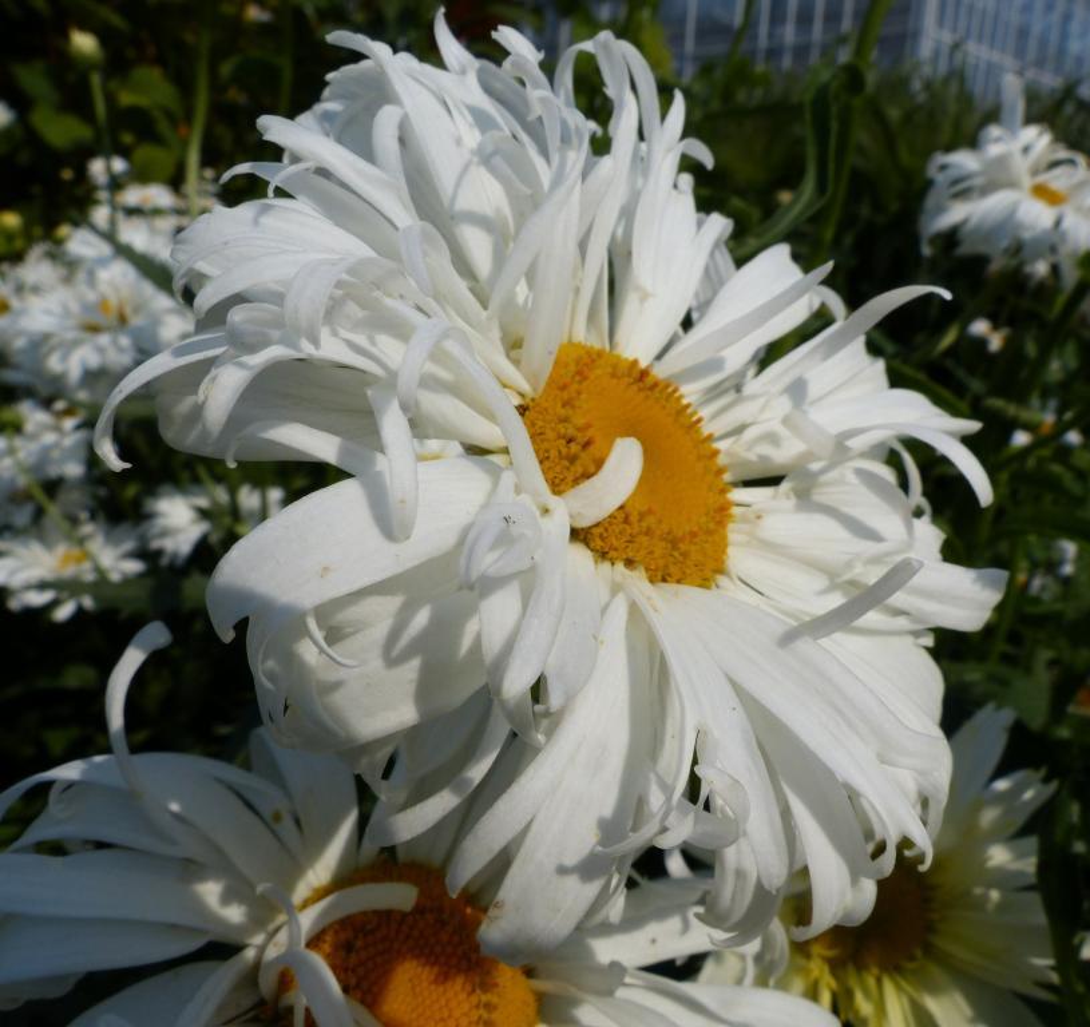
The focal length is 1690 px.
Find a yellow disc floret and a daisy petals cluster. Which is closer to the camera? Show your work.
Yellow disc floret: at (668, 476), depth ≈ 17.8 cm
Daisy petals cluster: at (546, 544), depth ≈ 15.5 cm
Comparison: 15.5 < 17.8
Answer: daisy petals cluster
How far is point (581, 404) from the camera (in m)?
0.175
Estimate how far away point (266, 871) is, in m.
0.172
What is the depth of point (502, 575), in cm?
14.7
